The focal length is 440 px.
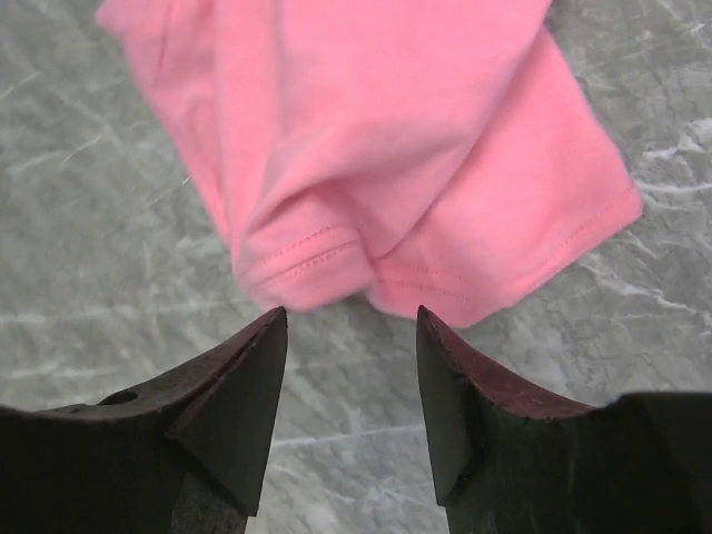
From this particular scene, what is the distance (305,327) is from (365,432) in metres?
0.061

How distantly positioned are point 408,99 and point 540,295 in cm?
10.9

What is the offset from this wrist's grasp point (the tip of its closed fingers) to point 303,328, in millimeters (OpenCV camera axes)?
(-23, 11, 51)

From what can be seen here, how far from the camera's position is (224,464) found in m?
0.084

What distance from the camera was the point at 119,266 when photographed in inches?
7.76

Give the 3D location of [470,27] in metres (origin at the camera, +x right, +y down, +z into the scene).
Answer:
(0.031, -0.071, 0.129)

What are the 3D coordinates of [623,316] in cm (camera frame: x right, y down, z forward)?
(11.5, 2.3, 19.2)

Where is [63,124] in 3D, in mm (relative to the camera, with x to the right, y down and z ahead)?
(-126, -59, 182)

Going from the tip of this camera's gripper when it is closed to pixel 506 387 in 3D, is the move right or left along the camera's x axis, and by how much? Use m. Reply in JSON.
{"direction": "right", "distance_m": 0.032}

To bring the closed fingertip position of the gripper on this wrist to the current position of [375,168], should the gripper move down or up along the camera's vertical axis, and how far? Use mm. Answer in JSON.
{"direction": "up", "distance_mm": 49}

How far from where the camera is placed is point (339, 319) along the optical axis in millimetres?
199

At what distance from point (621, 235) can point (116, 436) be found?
0.637 feet

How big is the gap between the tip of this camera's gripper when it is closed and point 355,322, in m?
0.050

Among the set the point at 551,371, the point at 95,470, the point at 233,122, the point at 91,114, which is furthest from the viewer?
the point at 551,371

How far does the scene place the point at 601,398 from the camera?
203mm

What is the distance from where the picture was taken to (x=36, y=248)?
19.7 centimetres

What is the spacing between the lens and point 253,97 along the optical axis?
0.504ft

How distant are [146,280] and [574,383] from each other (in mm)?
202

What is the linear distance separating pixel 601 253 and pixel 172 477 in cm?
18.1

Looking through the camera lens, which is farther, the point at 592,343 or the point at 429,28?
the point at 592,343

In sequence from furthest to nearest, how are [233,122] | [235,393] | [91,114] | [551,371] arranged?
[551,371]
[91,114]
[233,122]
[235,393]

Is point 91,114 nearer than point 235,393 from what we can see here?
No

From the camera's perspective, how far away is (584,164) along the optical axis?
163 millimetres

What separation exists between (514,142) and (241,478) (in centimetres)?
14.4

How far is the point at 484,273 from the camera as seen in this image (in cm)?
17.3

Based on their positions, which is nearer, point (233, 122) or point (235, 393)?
point (235, 393)

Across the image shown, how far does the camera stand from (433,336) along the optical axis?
11.4 cm
